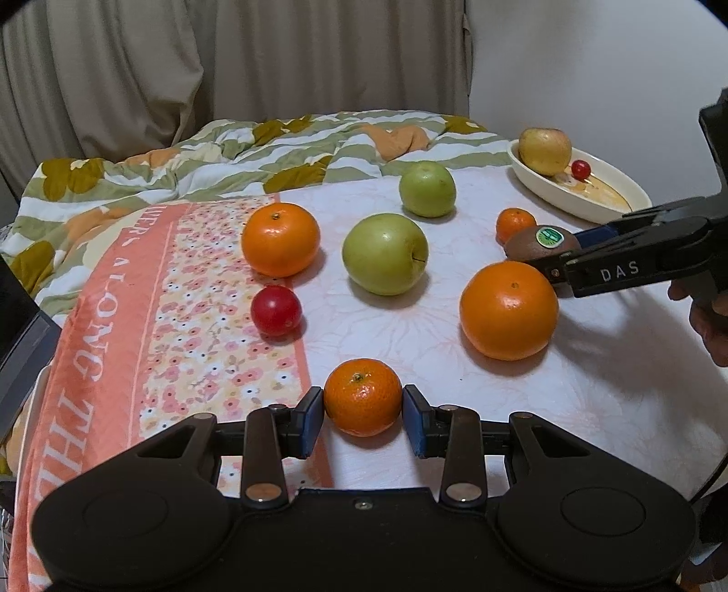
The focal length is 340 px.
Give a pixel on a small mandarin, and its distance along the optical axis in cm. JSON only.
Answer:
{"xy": [362, 396], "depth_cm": 13.9}

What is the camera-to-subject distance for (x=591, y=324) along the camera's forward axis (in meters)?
0.209

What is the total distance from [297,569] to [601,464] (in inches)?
2.78

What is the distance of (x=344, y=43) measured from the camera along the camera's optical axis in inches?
41.22

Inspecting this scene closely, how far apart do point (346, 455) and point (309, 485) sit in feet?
0.079

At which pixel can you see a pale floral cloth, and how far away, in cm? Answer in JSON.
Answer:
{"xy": [591, 387], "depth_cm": 17.4}

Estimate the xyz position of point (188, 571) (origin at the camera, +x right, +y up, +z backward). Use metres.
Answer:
(-0.027, -0.039, -0.036)

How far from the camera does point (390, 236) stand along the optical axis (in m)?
0.203

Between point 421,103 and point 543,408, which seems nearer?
point 543,408

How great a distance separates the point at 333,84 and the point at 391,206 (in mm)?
1238

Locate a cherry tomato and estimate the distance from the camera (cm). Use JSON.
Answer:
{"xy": [275, 311], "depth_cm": 19.5}

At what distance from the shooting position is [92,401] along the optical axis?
167 mm

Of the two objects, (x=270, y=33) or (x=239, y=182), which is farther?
(x=270, y=33)

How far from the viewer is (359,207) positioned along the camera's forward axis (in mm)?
311

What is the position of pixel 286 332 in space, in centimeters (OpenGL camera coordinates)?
(-4.7, -0.9, -20.2)

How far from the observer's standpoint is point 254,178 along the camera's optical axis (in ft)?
2.429

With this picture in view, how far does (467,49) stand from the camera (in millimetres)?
1053

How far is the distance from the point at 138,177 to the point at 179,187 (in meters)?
0.160

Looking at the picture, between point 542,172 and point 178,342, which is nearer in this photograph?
point 178,342

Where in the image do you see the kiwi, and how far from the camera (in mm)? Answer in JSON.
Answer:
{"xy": [541, 244], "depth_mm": 210}

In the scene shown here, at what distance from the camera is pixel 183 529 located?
0.045m

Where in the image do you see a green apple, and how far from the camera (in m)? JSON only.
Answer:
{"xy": [385, 254], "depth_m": 0.201}
